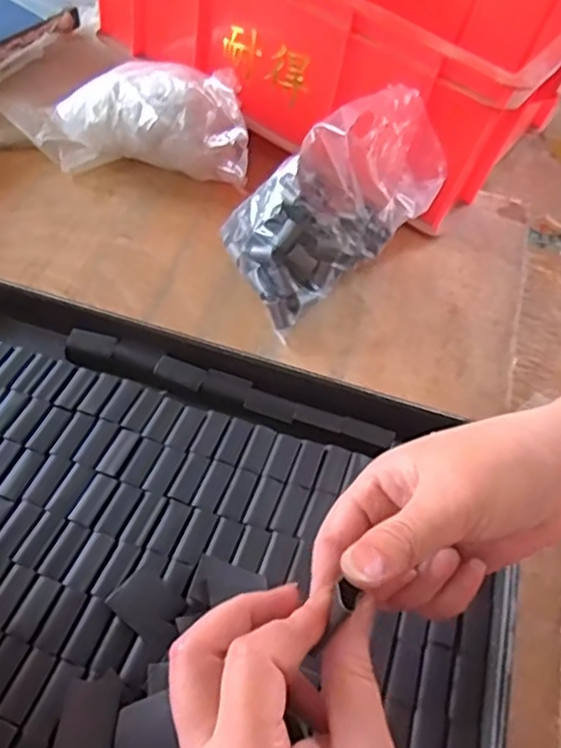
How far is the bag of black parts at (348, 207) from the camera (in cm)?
45.9
